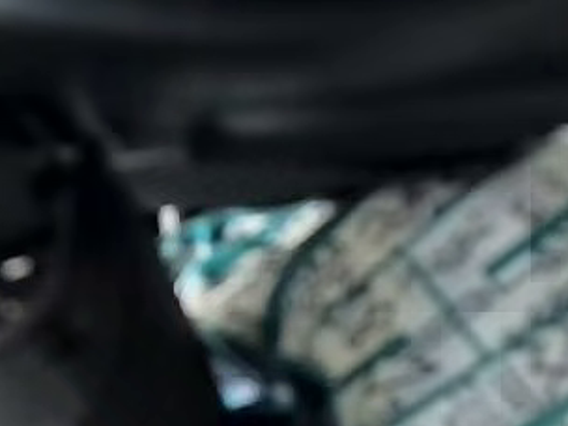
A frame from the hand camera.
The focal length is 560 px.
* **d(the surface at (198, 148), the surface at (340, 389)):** 40 mm.
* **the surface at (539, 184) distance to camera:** 77 mm.
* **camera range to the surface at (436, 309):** 78 mm.
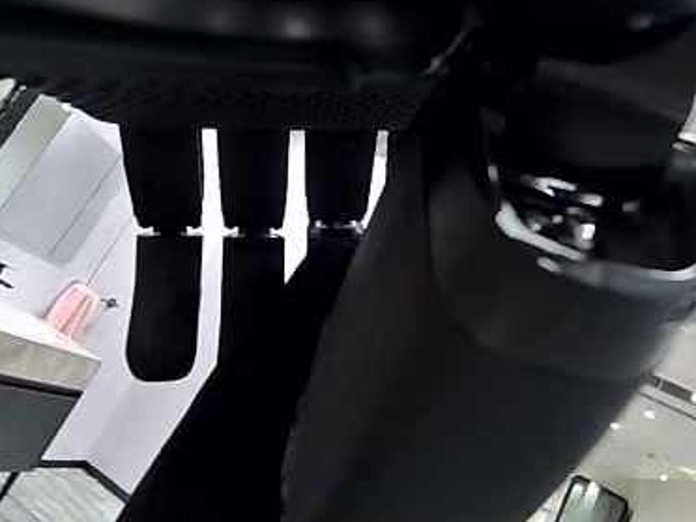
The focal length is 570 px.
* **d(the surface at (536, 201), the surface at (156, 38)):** 46 mm.
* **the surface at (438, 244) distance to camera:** 66 mm.
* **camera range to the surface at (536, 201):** 67 mm.
